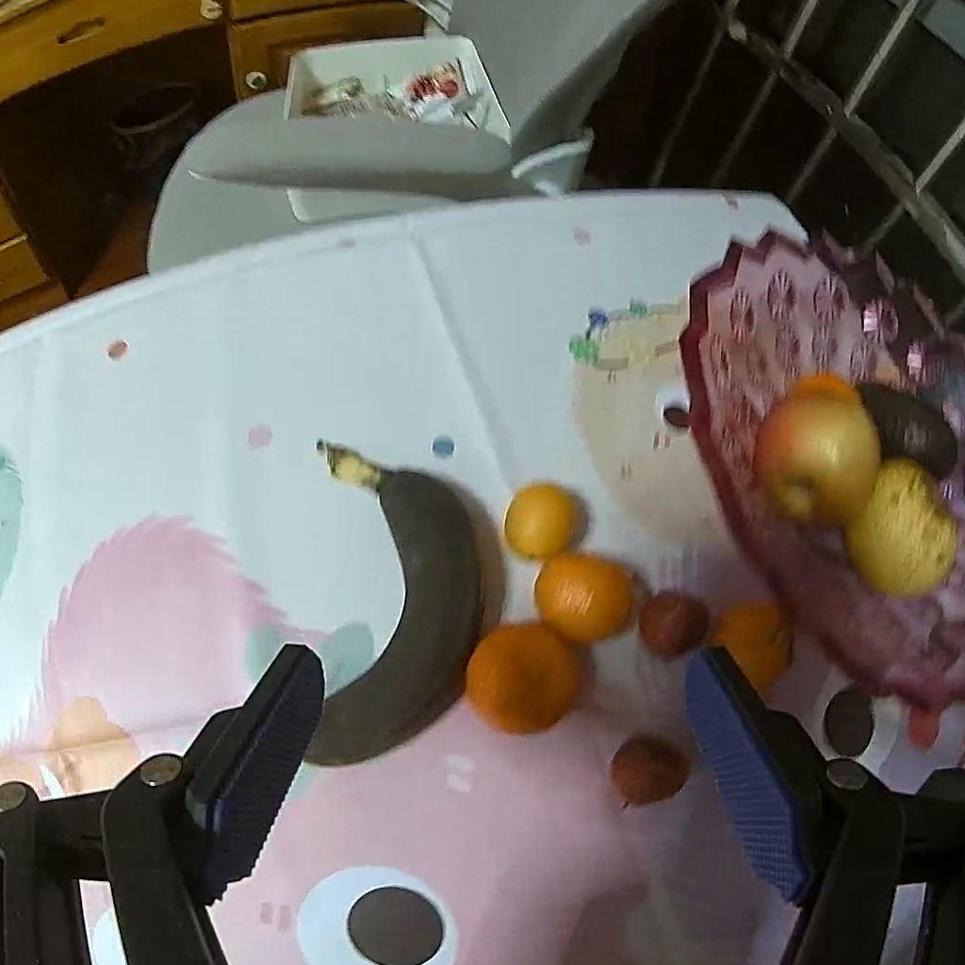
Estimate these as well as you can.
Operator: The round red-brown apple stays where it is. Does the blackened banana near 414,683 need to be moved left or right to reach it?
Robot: Right.
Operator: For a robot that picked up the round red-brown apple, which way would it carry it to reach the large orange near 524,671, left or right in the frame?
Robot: Left.
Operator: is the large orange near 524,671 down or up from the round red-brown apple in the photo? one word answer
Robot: Down.
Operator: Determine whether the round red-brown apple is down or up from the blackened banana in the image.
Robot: Up.
